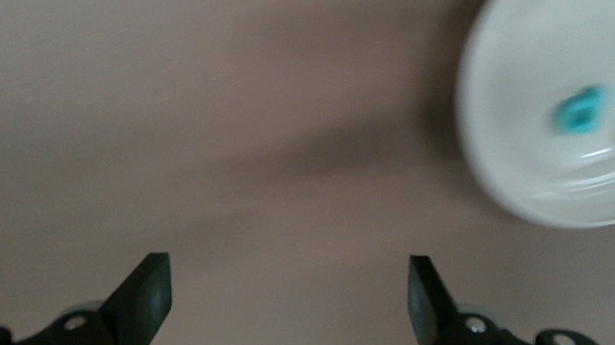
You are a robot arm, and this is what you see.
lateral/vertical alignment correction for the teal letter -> right 7 inches; up 2 inches
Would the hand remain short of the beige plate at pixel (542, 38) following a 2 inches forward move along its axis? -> yes
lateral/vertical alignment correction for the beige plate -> right 6 inches; up 4 inches
